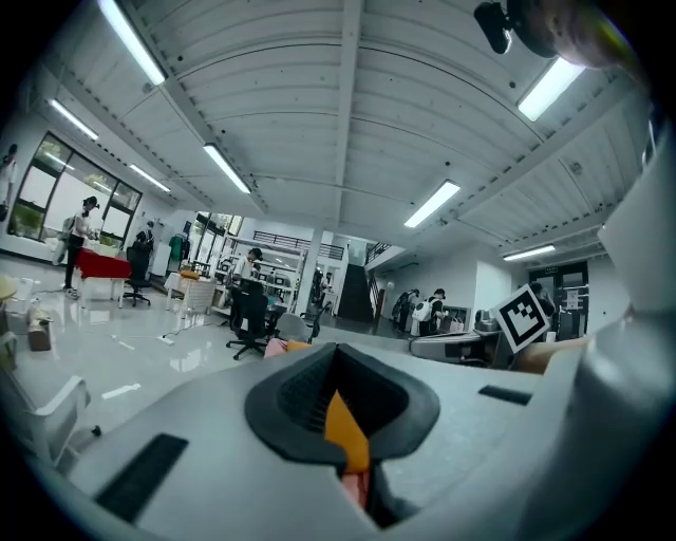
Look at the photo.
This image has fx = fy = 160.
The distance between the lens and the spot at pixel [467, 298] is 3.0 m.
Of the spot at pixel [290, 188] and the spot at pixel [314, 239], the more distant from the viewpoint is the spot at pixel [314, 239].
Going straight from the spot at pixel [467, 298] to the spot at pixel [290, 188] covers 4.5 m.
